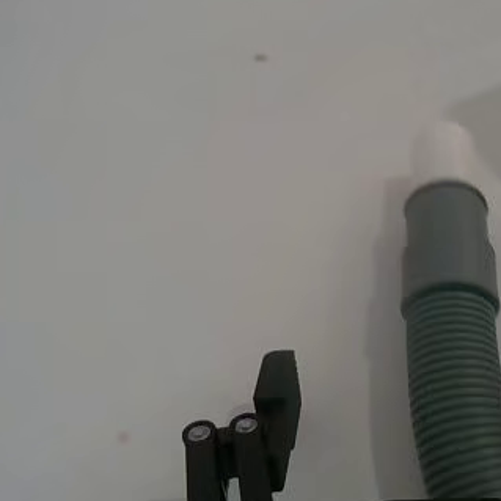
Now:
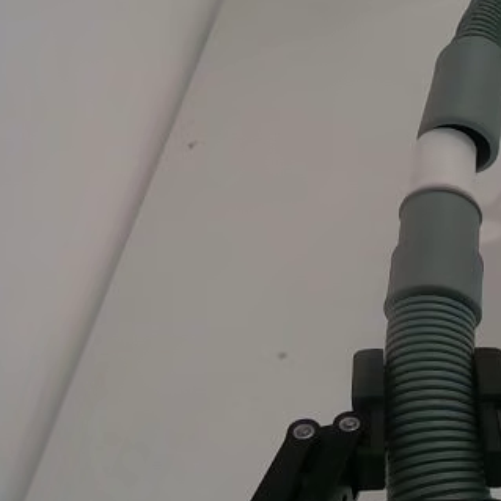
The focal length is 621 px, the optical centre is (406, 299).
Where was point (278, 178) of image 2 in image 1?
out of view
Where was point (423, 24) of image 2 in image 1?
out of view
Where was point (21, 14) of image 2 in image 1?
out of view
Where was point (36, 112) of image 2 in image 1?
out of view
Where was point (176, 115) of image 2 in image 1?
out of view
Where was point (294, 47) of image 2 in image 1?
out of view
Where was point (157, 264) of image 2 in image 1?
out of view
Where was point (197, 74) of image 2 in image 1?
out of view
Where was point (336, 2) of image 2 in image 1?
out of view
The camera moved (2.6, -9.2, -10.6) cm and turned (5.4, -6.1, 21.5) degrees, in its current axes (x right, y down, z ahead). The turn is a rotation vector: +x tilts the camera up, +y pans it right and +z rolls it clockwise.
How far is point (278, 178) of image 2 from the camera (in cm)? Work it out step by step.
Same point in image 1: out of view, so can't triangulate
Depth ~ 45.1 cm
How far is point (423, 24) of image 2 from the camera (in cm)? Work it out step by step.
Same point in image 1: out of view, so can't triangulate
Depth ~ 53.0 cm
